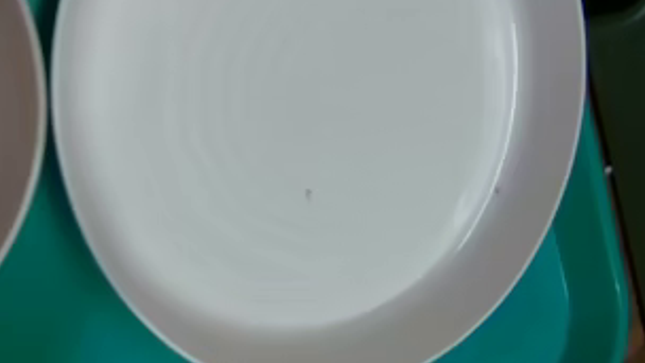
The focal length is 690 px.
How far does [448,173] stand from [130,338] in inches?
4.91

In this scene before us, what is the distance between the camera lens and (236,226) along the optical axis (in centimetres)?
21.1

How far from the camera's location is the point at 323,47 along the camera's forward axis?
0.221 m

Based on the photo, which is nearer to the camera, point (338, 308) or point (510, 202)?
point (338, 308)

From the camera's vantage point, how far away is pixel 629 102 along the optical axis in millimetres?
294

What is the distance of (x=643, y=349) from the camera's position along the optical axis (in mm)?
338

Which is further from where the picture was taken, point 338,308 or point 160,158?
point 338,308

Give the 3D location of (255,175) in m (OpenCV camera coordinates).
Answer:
(-0.021, -0.002, 0.213)

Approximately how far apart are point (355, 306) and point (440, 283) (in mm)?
34

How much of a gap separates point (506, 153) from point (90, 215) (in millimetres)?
158

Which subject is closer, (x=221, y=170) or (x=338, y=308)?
(x=221, y=170)

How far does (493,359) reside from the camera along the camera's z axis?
285 millimetres

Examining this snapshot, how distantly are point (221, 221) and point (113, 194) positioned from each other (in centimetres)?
3.8

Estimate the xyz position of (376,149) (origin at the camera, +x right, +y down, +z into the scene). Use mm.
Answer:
(17, -11, 237)

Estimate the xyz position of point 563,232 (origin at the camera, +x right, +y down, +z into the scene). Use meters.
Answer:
(0.093, 0.020, 0.295)

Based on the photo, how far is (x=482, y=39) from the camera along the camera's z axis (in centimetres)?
25.5

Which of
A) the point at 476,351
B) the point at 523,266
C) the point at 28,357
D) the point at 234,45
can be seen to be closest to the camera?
the point at 28,357

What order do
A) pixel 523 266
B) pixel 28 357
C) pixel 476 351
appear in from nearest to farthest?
pixel 28 357 < pixel 523 266 < pixel 476 351

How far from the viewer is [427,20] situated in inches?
9.48

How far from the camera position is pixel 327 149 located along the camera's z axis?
0.744ft

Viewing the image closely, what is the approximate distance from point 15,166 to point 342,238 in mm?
121

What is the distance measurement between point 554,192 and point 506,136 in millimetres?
25

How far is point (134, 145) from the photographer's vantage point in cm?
18.6
